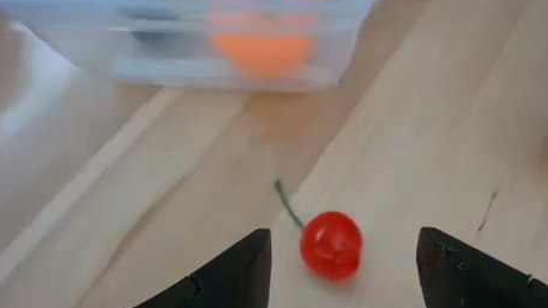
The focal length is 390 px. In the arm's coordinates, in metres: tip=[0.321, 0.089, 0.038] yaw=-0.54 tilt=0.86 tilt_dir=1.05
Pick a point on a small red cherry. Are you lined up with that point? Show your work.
Small red cherry: at (331, 246)
Going straight down, the gripper lands at: (332, 279)
Error right in the picture ≈ 0.000 m
Error up in the picture ≈ 0.010 m
Picture right, in the arm's axes = (cos(yaw), sin(yaw)) = (cos(-0.54), sin(-0.54)) = (0.858, -0.514)
Picture up, in the arm's axes = (-sin(yaw), cos(yaw)) = (0.514, 0.858)
Move = error right × picture right + error up × picture up = 0.000 × (0.858, -0.514) + 0.010 × (0.514, 0.858) = (0.005, 0.009) m
Target = tip + move = (0.321, 0.089) + (0.005, 0.009) = (0.326, 0.098) m
Distance to move = √(0.005² + 0.009²) = 0.010 m
Lined up (within 0.02 m)? 0.010 < 0.02, so yes
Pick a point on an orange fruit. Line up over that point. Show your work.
Orange fruit: at (260, 18)
Going straight down, the gripper lands at: (332, 279)
Error right in the picture ≈ -0.023 m
Error up in the picture ≈ 0.071 m
Picture right, in the arm's axes = (cos(yaw), sin(yaw)) = (cos(-0.54), sin(-0.54)) = (0.858, -0.514)
Picture up, in the arm's axes = (-sin(yaw), cos(yaw)) = (0.514, 0.858)
Move = error right × picture right + error up × picture up = -0.023 × (0.858, -0.514) + 0.071 × (0.514, 0.858) = (0.017, 0.073) m
Target = tip + move = (0.321, 0.089) + (0.017, 0.073) = (0.338, 0.162) m
Distance to move = √(0.017² + 0.073²) = 0.075 m
Lined up before moving (within 0.02 m)? 0.075 ≥ 0.02, so no
